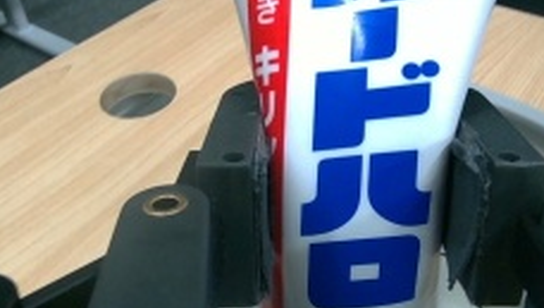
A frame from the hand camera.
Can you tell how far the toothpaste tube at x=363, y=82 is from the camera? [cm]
8.2 cm from the camera.
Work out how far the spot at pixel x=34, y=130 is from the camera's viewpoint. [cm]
That's 32.9 cm.
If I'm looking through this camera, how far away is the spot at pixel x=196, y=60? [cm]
Around 37.7 cm.
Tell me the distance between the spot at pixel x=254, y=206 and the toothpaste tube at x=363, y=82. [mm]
My estimate is 26 mm.
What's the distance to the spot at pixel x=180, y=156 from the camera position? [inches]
12.0 in or so.
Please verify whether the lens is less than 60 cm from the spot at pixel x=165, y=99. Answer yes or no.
Yes.
